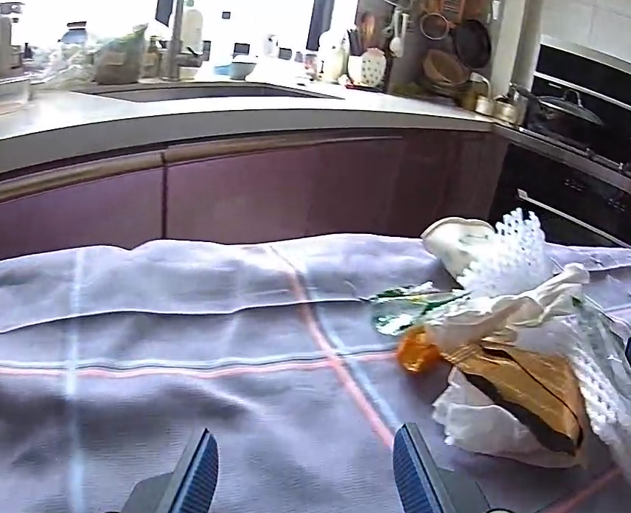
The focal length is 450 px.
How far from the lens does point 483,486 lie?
0.666 ft

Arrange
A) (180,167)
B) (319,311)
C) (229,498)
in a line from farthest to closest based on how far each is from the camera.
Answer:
(180,167) → (319,311) → (229,498)

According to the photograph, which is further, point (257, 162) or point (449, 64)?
point (449, 64)

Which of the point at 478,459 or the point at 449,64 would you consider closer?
the point at 478,459

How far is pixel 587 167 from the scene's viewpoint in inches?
56.35

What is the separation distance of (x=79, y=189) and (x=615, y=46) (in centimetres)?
219.4

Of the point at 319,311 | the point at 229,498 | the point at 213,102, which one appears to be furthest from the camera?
the point at 213,102

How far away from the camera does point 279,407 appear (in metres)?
0.24

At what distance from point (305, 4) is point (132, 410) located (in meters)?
1.81

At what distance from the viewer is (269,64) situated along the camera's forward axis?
4.512ft

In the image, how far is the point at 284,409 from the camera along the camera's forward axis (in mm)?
235

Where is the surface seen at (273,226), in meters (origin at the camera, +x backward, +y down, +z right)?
(-0.844, -0.057, -0.078)

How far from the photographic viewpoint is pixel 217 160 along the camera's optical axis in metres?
0.68

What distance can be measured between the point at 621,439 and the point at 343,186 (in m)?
0.84

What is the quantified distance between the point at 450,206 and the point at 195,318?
1.41 meters

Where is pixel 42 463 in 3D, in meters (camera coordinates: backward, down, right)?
(-0.166, 0.091, -0.127)

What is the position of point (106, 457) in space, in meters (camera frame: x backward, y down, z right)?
(-0.179, 0.090, -0.097)

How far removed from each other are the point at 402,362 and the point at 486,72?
6.922ft

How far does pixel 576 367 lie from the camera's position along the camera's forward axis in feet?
0.77

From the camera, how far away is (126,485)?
0.555 ft

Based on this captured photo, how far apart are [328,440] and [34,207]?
1.467 ft

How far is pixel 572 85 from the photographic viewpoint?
1700 mm

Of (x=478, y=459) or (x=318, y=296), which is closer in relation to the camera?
(x=478, y=459)
